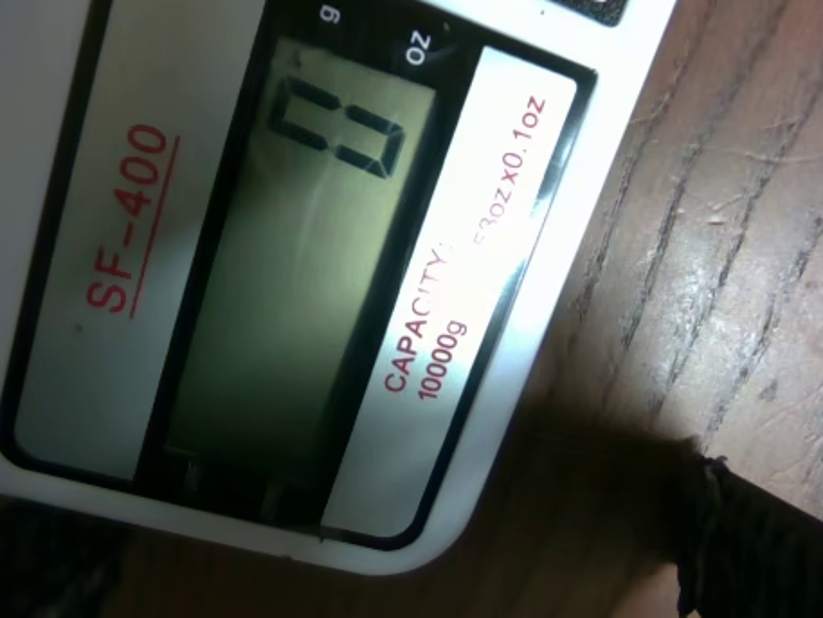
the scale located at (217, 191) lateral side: left
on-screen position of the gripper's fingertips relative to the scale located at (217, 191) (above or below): below
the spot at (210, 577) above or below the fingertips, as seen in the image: below
